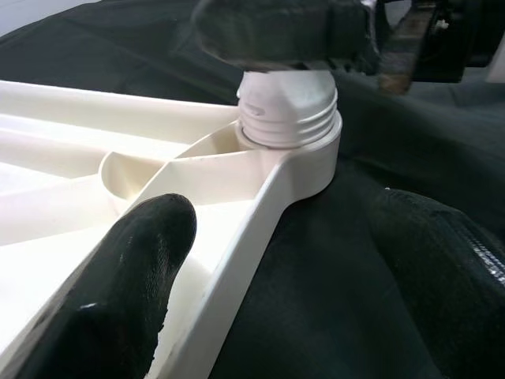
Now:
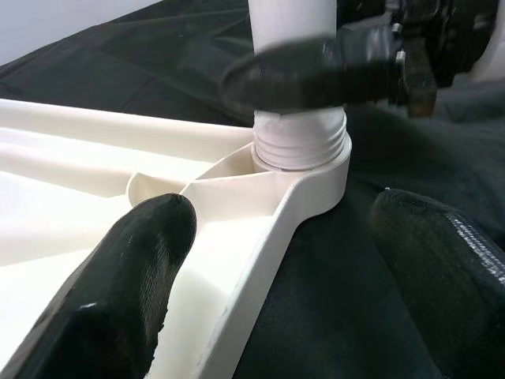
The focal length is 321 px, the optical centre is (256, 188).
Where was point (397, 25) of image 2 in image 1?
out of view
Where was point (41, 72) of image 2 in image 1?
[21, 49]
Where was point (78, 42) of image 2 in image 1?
[63, 21]
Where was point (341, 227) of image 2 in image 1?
[333, 213]
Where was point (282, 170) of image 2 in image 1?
[267, 147]
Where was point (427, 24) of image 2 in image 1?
out of view
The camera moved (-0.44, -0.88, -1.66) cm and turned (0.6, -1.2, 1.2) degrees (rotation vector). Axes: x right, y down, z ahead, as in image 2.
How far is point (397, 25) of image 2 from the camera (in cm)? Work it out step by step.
Match in image 1: out of view, so can't triangulate
Depth ≈ 11.2 cm
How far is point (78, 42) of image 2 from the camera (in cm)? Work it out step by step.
Match in image 1: (63, 21)
Lens distortion: small
With the camera's turn undone = (63, 21) rotated by (-0.6, 1.2, -1.2) degrees = (70, 31)
Shift in y = 31 - 42 = -11 px
Pixels from centre = 31 - 188 = -157 px
Depth = (focal length × move down - pixels from centre × move ahead) / shift = (321 × (-0.88) - (-157) × (-1.66)) / (-11) = (-282.48 - 260.62) / (-11) = -543.1 / (-11) = 49.4 cm
